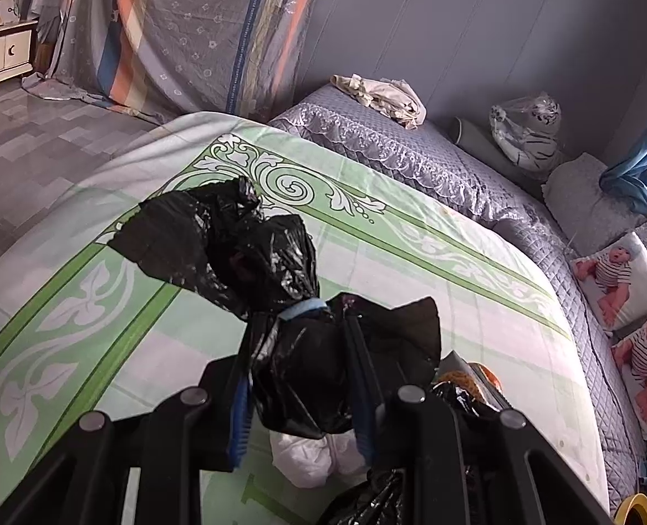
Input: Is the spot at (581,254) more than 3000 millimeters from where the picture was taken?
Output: No
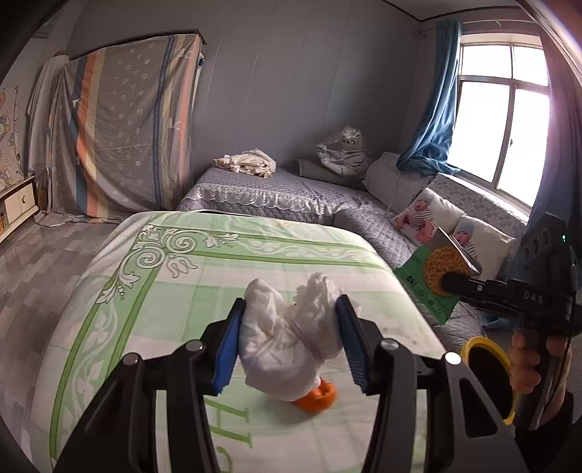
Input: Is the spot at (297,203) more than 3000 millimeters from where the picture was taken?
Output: No
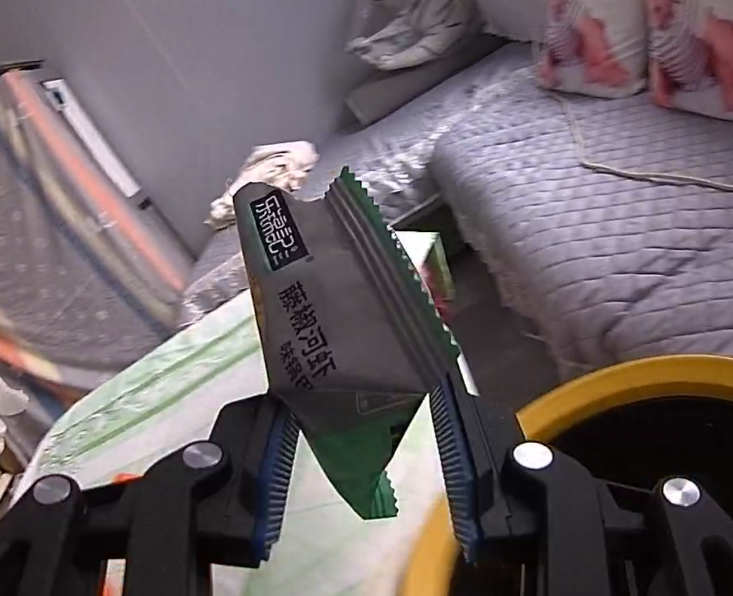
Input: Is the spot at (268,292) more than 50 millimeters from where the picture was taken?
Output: Yes
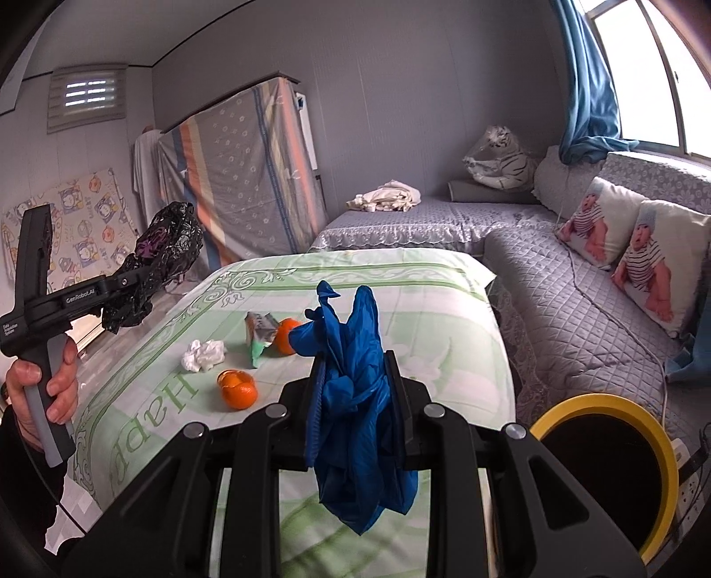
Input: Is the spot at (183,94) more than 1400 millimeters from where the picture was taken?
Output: Yes
